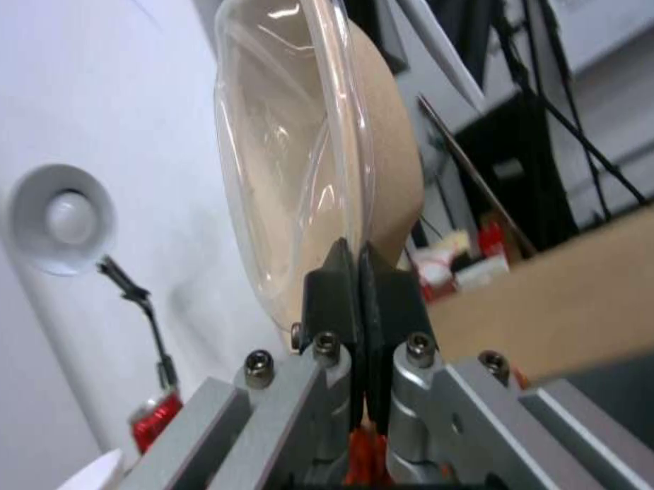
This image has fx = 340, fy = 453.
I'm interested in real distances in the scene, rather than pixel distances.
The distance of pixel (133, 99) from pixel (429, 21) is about 764 mm.
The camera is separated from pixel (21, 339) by 992 mm.
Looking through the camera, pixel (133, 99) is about 753 mm away.
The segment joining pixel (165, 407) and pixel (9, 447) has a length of 895 mm.
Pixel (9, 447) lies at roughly 914 mm from the camera.
